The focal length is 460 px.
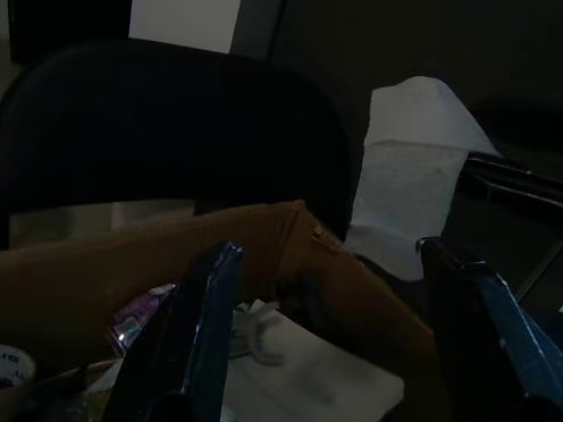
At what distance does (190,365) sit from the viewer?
72mm

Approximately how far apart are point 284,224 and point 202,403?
463 millimetres

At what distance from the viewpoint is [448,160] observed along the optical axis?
22.2cm

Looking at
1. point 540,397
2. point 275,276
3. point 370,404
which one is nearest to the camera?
point 540,397

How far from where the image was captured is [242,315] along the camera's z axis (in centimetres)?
50.9

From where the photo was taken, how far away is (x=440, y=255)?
0.097 meters

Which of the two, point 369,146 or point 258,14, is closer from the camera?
point 369,146

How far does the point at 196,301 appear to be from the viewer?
84mm

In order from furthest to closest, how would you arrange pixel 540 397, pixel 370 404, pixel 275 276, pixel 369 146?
pixel 275 276, pixel 370 404, pixel 369 146, pixel 540 397

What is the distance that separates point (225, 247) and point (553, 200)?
16.4 centimetres

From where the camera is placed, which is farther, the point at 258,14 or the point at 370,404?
the point at 258,14

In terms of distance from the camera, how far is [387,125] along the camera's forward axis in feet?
0.794

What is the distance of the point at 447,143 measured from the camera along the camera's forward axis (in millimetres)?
222

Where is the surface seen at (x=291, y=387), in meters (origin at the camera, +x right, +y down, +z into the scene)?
(0.010, 0.166, 0.442)

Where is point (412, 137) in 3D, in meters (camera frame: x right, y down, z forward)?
(0.066, -0.037, 0.229)

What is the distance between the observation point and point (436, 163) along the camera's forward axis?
22.5cm

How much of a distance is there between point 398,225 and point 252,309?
316 mm

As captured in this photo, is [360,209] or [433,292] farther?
[360,209]

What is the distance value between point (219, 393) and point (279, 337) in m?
0.420

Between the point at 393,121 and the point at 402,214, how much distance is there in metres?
0.049

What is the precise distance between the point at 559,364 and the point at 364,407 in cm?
37.1

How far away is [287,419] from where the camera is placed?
40.9cm

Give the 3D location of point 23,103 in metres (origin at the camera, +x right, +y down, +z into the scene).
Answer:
(-0.249, -0.104, 0.451)
